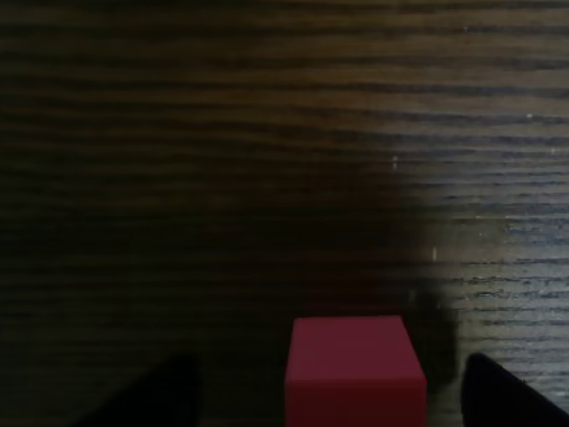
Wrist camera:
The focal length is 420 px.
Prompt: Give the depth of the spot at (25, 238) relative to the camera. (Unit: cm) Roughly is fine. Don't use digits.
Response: eleven centimetres

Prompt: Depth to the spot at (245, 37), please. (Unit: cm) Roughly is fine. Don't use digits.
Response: nine centimetres

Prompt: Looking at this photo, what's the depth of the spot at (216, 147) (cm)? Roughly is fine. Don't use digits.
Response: ten centimetres

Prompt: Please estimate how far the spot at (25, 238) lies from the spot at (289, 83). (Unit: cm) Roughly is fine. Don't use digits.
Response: seven centimetres

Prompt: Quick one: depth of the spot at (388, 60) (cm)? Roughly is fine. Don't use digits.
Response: nine centimetres

